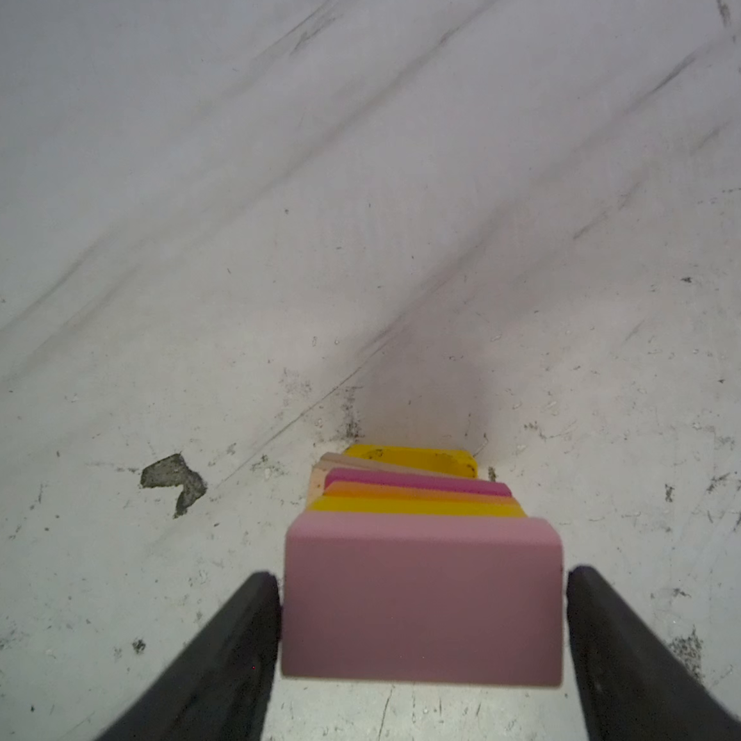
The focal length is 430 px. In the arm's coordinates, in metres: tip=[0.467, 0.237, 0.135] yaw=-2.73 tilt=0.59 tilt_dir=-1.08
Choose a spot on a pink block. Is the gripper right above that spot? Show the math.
Pink block: pixel (420, 598)
Going straight down, the gripper lands at: (414, 591)
Gap right in the image ≈ 0.002 m
Gap up in the image ≈ 0.001 m
Image right, in the arm's axes = (cos(yaw), sin(yaw)) = (cos(-2.73), sin(-2.73)) = (-0.916, -0.400)
Image up, in the arm's axes = (-sin(yaw), cos(yaw)) = (0.400, -0.916)
Move = gap right × image right + gap up × image up = 0.002 × (-0.916, -0.400) + 0.001 × (0.400, -0.916) = (-0.001, -0.002) m
New position = tip + move = (0.467, 0.237) + (-0.001, -0.002) = (0.466, 0.235) m
Length of the move = √((-0.001)² + (-0.002)²) = 0.002 m
Lined up (within 0.02 m)? 0.002 < 0.02, so yes
